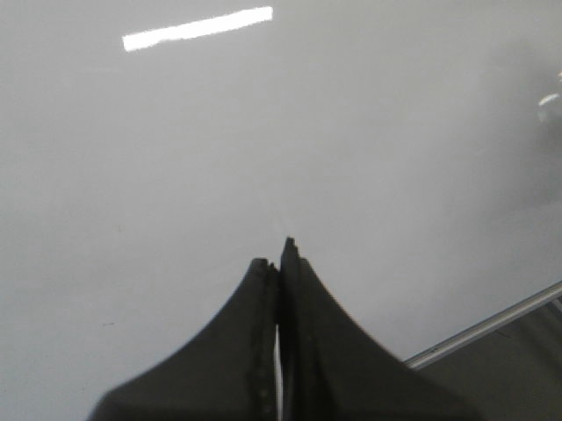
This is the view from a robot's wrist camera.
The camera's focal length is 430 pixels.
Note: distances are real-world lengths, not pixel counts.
<question>How far do you reckon the spot at pixel (x=128, y=179) is from the spot at pixel (x=470, y=73)?</question>
<answer>~0.293 m</answer>
<question>Determine whether the spot at pixel (x=470, y=73) is positioned farther from the camera than the spot at pixel (x=152, y=22). Write 1 for yes and 0 for no.</question>
<answer>1</answer>
<question>the depth at the spot at pixel (x=18, y=143)?</question>
<answer>~0.271 m</answer>
<question>Based on this photo, what's the distance between the spot at pixel (x=157, y=99) and the spot at pixel (x=140, y=19)?</question>
<answer>~0.051 m</answer>
<question>distance between the spot at pixel (x=152, y=22) and the spot at pixel (x=70, y=50)?</question>
<answer>~0.054 m</answer>
<question>is the spot at pixel (x=157, y=99) closer than 0.2 m to the camera
Write 1 for yes and 0 for no.</question>
<answer>0</answer>
<question>Estimate how far from the lens the spot at pixel (x=70, y=50) is.</question>
<answer>~0.271 m</answer>
<question>Compute the depth of the spot at pixel (x=140, y=19) in camera coordinates.</question>
<answer>~0.281 m</answer>
